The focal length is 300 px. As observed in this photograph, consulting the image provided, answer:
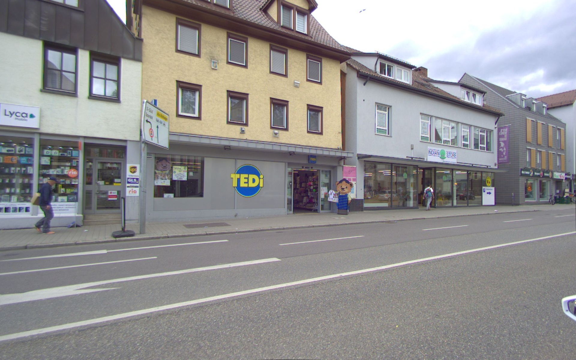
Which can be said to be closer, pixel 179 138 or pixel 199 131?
pixel 179 138

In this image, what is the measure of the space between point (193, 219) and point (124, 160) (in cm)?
345

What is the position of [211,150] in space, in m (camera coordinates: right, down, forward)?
(-3.54, -1.37, 13.18)

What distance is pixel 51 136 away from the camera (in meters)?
10.4

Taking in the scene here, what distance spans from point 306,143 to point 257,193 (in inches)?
152

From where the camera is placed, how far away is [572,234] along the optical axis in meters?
9.20

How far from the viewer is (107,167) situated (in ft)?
56.7

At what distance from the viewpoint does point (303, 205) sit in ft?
61.7

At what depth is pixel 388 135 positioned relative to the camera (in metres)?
19.4

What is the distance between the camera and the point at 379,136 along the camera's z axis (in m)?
18.8

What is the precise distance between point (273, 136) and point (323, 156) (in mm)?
3203

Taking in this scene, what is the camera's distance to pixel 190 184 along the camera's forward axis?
13043mm

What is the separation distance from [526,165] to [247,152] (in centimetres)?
3004

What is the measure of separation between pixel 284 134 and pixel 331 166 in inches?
142

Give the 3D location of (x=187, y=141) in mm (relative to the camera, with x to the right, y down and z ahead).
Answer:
(-4328, -1646, 12415)

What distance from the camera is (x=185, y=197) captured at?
41.6 feet

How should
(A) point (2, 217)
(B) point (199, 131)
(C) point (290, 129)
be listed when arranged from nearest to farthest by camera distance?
(A) point (2, 217) → (B) point (199, 131) → (C) point (290, 129)

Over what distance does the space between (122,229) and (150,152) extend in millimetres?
3963

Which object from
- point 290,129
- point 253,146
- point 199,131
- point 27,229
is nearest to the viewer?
point 27,229

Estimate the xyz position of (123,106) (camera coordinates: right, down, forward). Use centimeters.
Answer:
(-647, -282, 1146)

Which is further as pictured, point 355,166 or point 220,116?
point 355,166

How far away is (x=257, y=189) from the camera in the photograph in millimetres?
14392

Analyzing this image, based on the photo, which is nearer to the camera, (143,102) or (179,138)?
(143,102)
